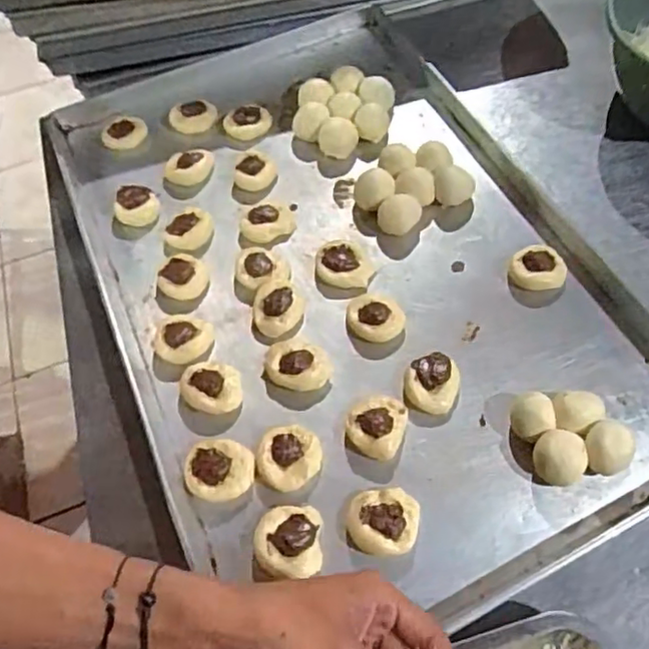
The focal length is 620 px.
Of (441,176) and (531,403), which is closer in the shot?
(531,403)

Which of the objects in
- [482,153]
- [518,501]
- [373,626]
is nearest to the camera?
[373,626]

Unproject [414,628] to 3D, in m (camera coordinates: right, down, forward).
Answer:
(0.052, 0.176, 0.356)

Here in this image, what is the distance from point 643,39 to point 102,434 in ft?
2.598

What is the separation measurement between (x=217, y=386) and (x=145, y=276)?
0.573ft

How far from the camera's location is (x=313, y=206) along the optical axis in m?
0.707

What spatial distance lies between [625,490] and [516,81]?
544 millimetres

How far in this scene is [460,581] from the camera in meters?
0.473

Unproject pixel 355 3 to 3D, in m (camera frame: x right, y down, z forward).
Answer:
(0.044, -0.455, 0.884)

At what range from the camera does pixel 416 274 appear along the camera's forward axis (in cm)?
64.0

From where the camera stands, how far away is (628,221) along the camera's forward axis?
655 mm

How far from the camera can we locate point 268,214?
2.233 ft

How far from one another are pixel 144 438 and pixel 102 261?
0.713ft

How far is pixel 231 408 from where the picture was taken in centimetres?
56.7

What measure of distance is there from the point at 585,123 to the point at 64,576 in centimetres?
72.2

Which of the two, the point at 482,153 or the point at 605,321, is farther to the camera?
the point at 482,153

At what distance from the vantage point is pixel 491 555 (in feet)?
1.581

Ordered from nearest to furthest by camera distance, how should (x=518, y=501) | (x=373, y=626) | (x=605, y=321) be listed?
(x=373, y=626) < (x=518, y=501) < (x=605, y=321)

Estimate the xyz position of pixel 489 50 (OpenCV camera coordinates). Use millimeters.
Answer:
(221, -367, 821)

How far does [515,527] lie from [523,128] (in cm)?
49.3

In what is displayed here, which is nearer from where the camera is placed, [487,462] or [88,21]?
[487,462]

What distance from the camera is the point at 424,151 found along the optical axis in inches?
27.60

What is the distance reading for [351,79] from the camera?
2.547 ft
